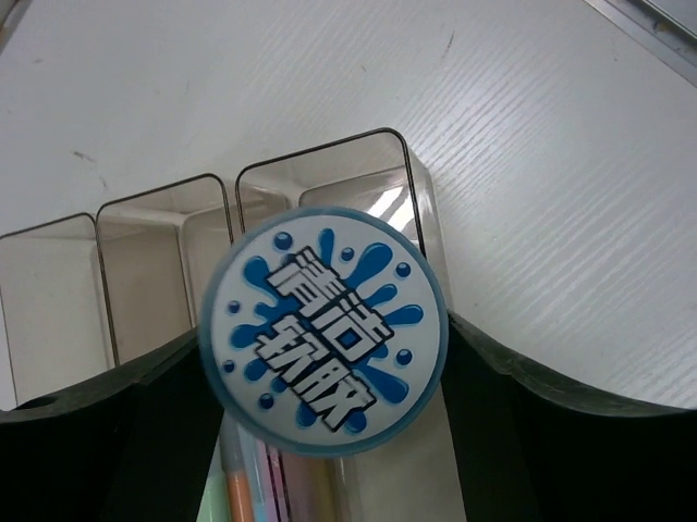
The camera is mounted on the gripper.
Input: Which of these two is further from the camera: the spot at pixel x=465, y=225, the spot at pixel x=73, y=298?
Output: The more distant is the spot at pixel x=73, y=298.
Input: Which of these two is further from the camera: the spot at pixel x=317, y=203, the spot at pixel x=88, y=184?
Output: The more distant is the spot at pixel x=88, y=184.
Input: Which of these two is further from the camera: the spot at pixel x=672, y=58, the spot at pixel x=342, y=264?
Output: The more distant is the spot at pixel x=672, y=58.
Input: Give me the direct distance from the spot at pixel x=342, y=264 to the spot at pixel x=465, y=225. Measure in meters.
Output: My estimate is 0.125 metres.
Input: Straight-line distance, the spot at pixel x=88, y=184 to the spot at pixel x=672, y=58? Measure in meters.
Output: Roughly 0.347 metres.
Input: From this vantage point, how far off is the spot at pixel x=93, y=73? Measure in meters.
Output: Looks like 0.298 metres.
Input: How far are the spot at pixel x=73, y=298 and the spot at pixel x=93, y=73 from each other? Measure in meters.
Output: That's roughly 0.160 metres.
